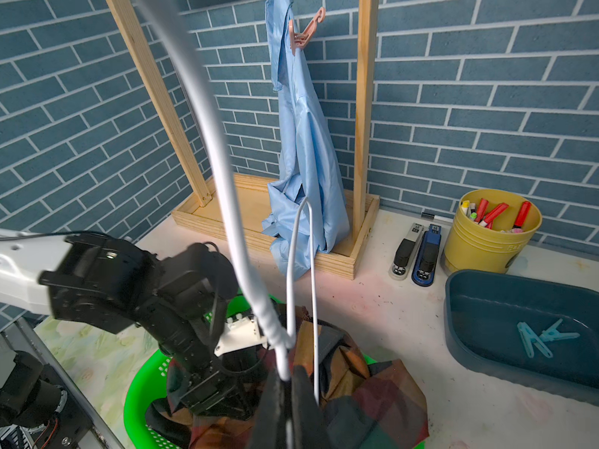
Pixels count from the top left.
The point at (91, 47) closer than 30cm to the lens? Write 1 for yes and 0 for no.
0
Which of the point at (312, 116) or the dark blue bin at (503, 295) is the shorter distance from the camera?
The point at (312, 116).
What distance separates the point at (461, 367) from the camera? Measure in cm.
About 44cm.
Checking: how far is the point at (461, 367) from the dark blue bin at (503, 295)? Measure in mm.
About 157mm.
